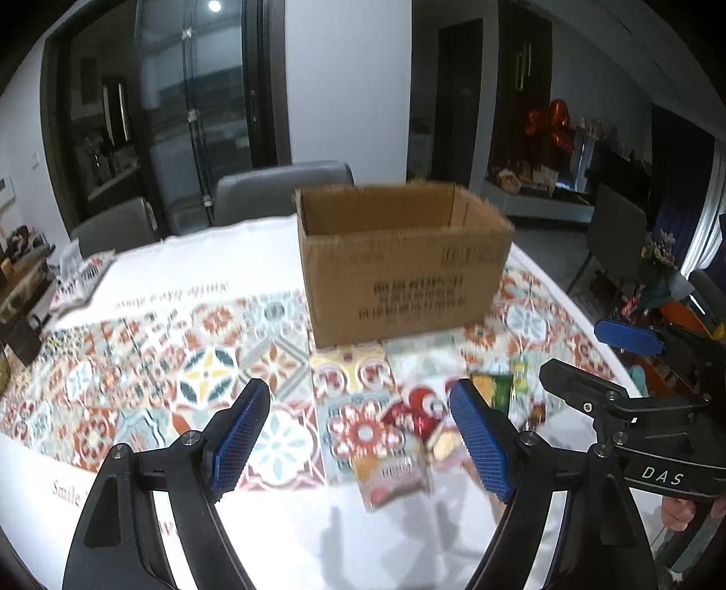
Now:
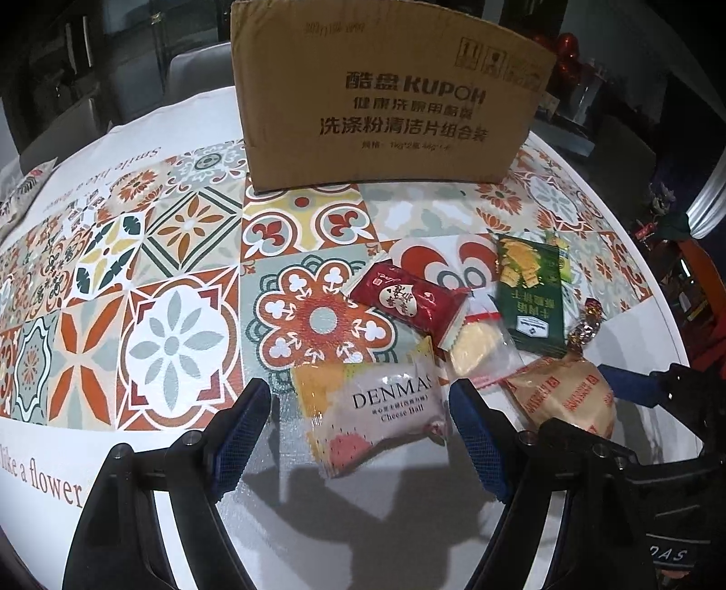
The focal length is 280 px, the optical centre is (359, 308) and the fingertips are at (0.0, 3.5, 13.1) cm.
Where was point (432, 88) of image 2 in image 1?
[427, 283]
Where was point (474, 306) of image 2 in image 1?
[449, 422]
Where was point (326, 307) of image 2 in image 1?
[367, 426]
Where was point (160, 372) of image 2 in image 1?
[270, 460]
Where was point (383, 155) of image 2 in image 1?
[398, 324]
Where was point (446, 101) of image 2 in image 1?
[436, 288]
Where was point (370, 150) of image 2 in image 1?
[390, 323]
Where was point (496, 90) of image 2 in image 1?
[470, 272]
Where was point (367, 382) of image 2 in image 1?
[389, 465]
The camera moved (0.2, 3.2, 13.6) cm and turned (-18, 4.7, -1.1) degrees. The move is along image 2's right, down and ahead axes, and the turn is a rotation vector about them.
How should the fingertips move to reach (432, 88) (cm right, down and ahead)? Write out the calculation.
Same point in image 1: (427, 283)
Lens distortion: too large to triangulate
Estimated depth: about 14.0 cm
Right of the camera: about 4.9 cm
Down from the camera: about -14.8 cm
From the fingertips = (right, down, depth) - fingertips = (4.9, -14.8, 14.0) - (0.0, 3.5, 13.1) = (4.9, -18.3, 0.9) cm
Would closing now pinch that exact spot? no
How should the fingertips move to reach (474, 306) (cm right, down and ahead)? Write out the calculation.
Same point in image 1: (449, 422)
Lens distortion: too large to triangulate
Estimated depth: about 15.0 cm
Right of the camera: about 6.6 cm
Down from the camera: about -0.1 cm
From the fingertips = (right, down, depth) - fingertips = (6.6, -0.1, 15.0) - (0.0, 3.5, 13.1) = (6.6, -3.6, 1.9) cm
Would closing now pinch that exact spot? no
